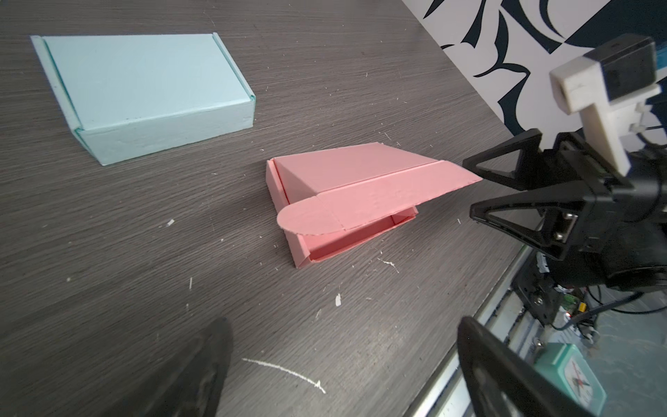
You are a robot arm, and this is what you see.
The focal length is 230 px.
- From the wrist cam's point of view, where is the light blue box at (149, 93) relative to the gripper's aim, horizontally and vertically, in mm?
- 179mm to the left and 72mm up
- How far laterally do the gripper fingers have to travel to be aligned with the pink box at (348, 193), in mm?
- 7mm to the right
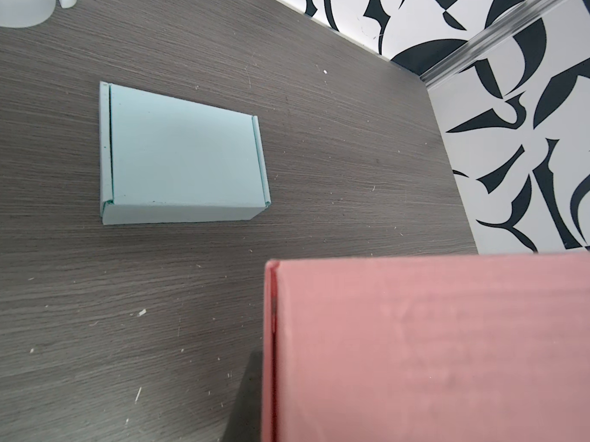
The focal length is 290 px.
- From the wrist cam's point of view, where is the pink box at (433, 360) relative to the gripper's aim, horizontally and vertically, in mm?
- 33mm to the right and 34mm up
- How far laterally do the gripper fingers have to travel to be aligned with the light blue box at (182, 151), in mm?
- 81mm to the left
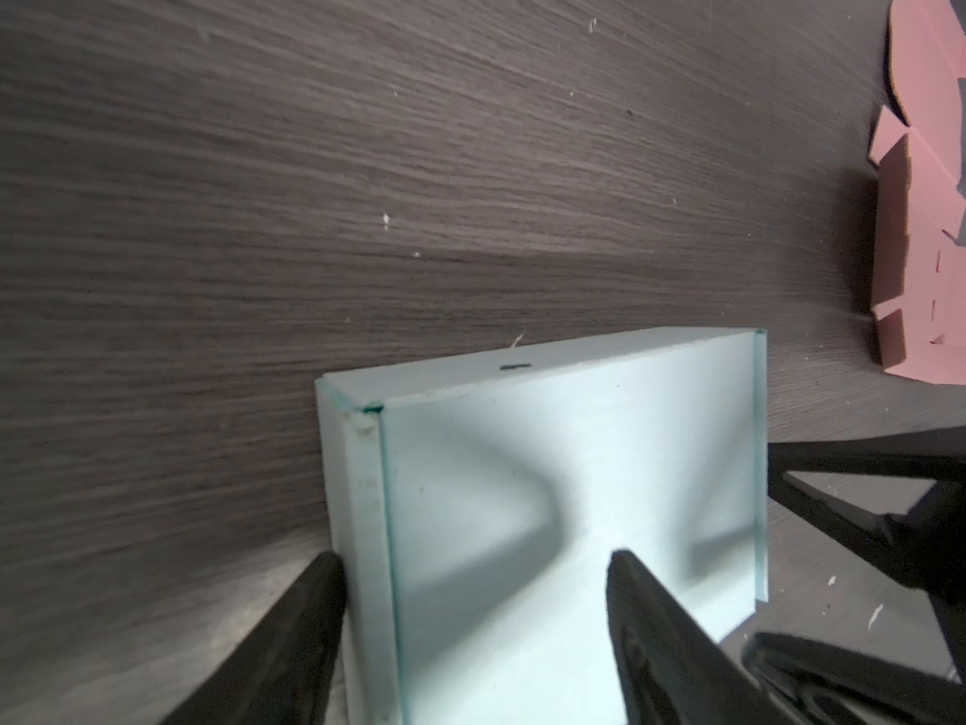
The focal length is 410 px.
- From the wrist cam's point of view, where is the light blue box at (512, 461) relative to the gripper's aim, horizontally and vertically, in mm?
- 10mm to the right and 24mm up
